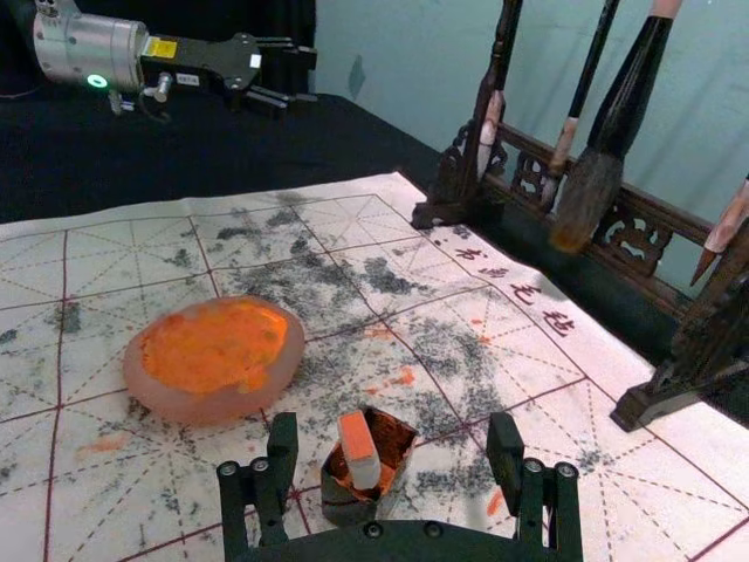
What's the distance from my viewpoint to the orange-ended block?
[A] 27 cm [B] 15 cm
[B] 15 cm
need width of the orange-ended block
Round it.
1 cm
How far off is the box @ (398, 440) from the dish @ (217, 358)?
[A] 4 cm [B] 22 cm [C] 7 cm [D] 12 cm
[D] 12 cm
